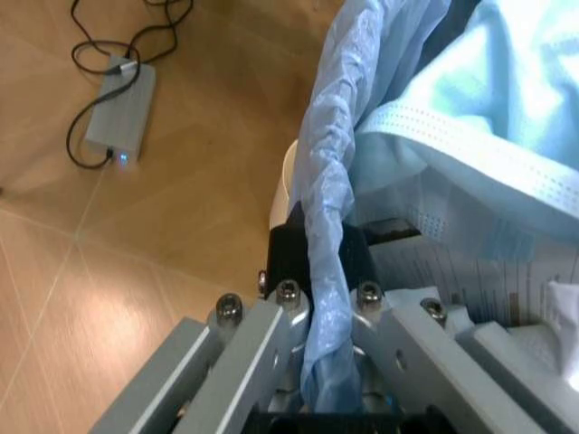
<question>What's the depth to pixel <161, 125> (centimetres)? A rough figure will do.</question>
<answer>96 cm.</answer>
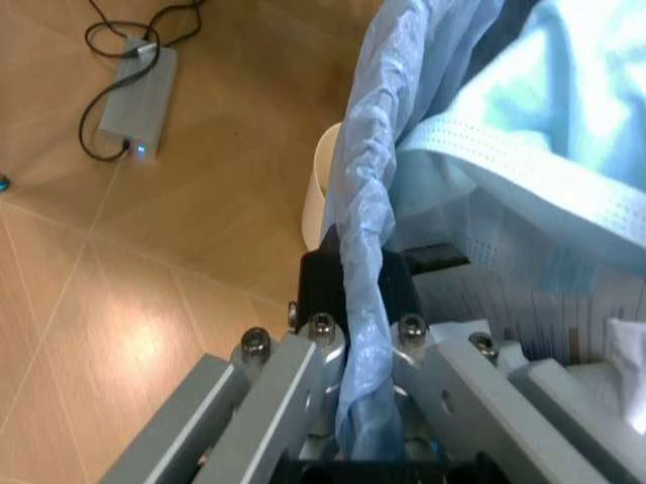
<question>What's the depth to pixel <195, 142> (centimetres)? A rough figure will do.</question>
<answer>96 cm.</answer>
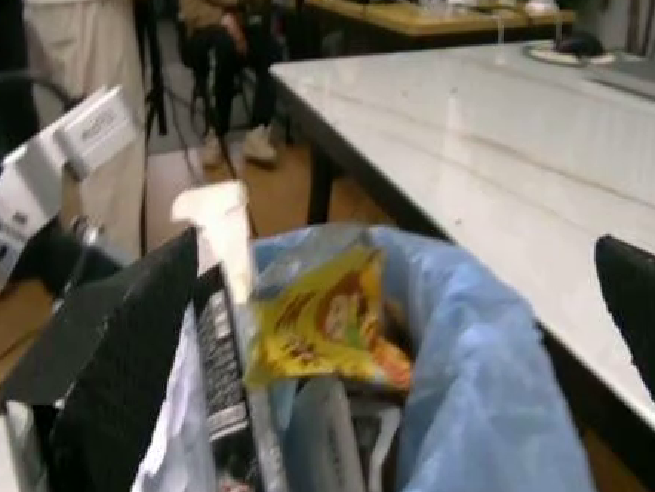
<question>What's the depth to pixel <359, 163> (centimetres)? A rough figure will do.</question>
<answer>63 cm.</answer>
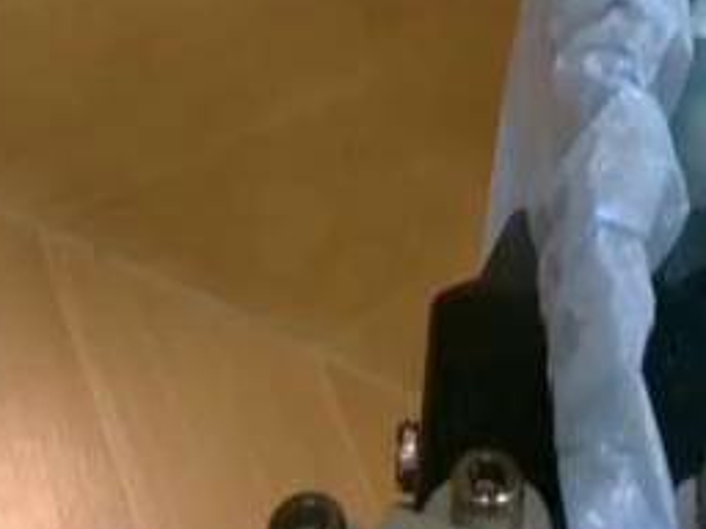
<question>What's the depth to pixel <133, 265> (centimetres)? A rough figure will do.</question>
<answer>66 cm.</answer>
